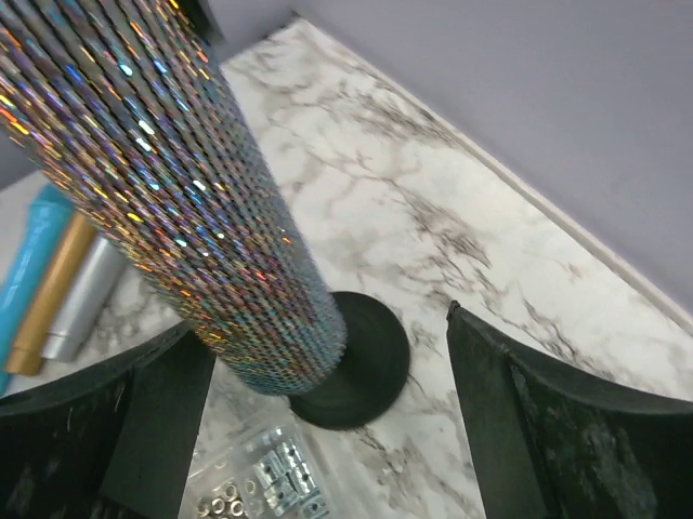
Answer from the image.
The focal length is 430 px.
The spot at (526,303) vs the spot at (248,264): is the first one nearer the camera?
no
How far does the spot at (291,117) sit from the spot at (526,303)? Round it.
32 cm
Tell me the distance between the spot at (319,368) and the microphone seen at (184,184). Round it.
7 cm
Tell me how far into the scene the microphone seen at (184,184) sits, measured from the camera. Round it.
9 cm
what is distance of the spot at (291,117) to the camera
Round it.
49 cm
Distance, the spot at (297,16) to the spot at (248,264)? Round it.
62 cm
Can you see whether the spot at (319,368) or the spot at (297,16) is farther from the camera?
the spot at (297,16)
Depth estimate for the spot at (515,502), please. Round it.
9 cm
